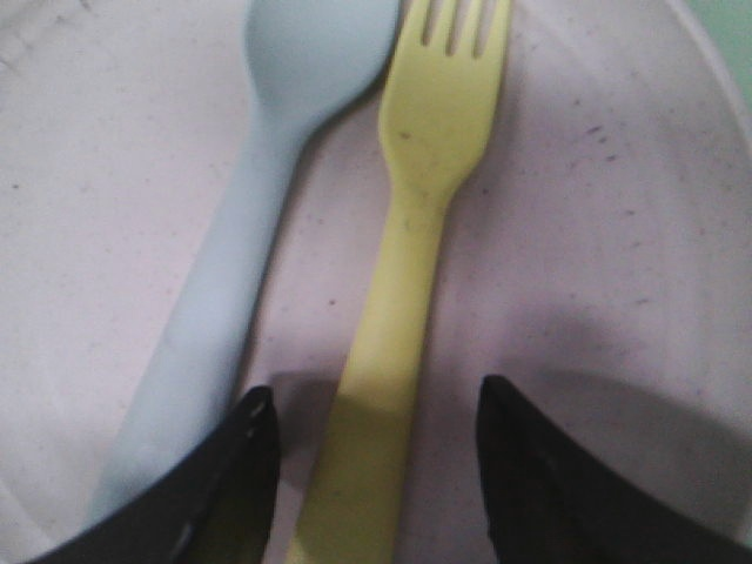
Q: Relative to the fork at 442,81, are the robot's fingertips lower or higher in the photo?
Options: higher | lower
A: lower
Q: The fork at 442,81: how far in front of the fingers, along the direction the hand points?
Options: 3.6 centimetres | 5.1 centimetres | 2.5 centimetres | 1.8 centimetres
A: 3.6 centimetres
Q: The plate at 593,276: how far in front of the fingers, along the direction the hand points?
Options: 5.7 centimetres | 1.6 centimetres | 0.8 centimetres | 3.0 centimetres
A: 3.0 centimetres
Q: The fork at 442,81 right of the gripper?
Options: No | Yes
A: Yes
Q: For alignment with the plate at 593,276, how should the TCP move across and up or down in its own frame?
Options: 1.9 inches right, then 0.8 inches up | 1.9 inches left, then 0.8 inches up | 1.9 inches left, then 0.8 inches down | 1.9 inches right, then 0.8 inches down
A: 1.9 inches right, then 0.8 inches up
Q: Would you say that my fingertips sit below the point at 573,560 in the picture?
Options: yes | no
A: no
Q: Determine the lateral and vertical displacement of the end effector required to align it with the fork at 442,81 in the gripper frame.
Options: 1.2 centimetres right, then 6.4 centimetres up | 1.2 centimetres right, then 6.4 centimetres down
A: 1.2 centimetres right, then 6.4 centimetres up
